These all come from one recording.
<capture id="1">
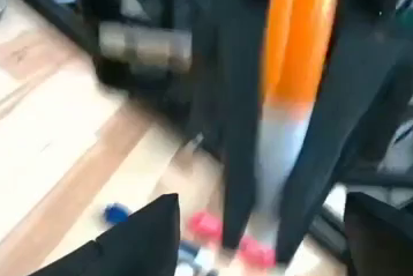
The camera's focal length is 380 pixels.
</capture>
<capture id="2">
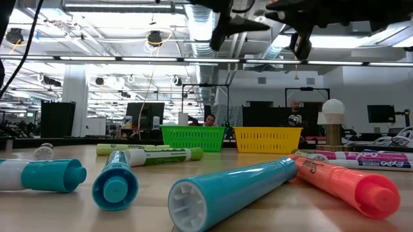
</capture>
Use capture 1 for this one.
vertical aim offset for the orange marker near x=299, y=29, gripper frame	Up: 0.051 m
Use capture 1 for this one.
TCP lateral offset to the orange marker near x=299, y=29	Right: 0.005 m
